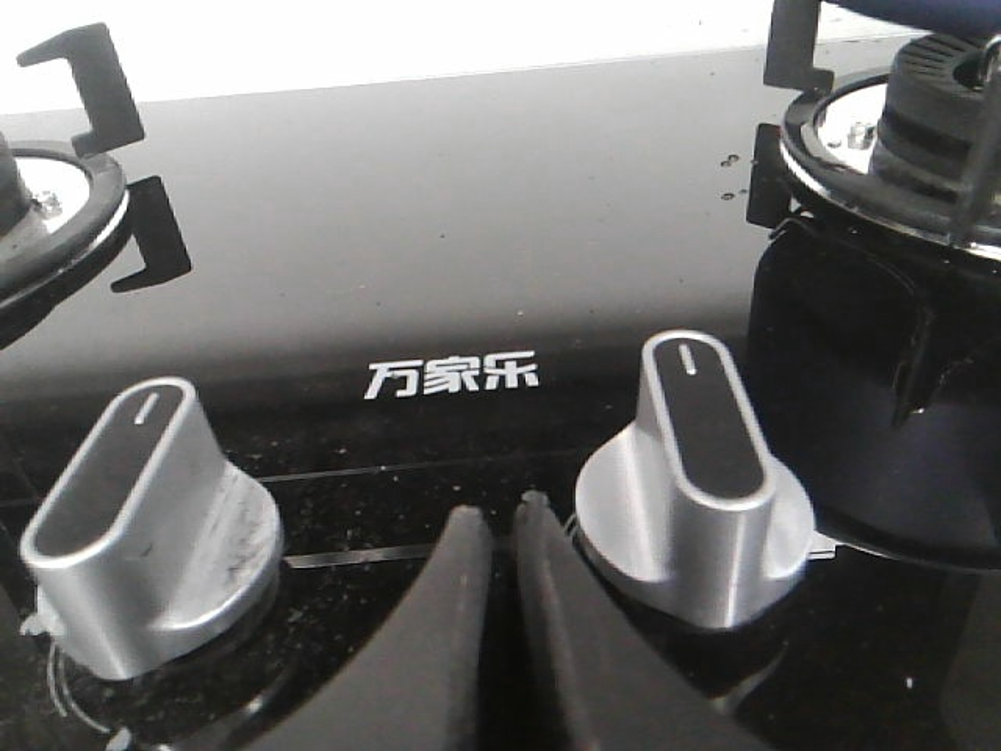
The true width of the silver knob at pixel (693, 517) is 3.8 centimeters.
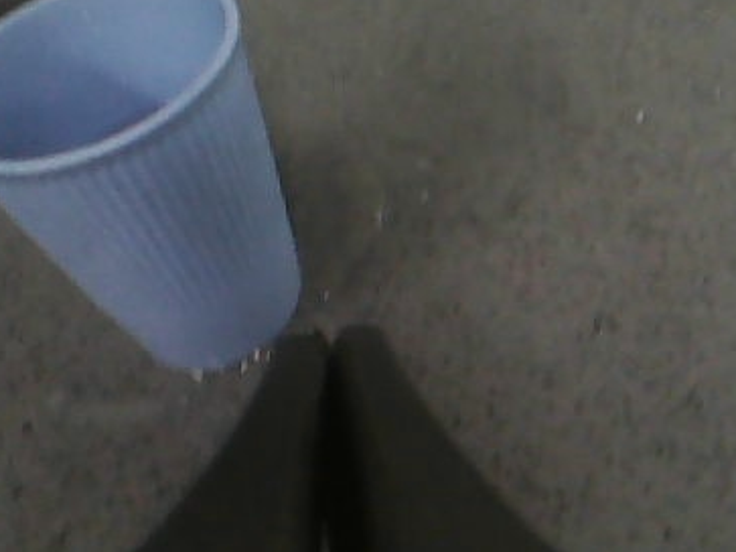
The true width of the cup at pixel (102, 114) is 7.3 centimeters.
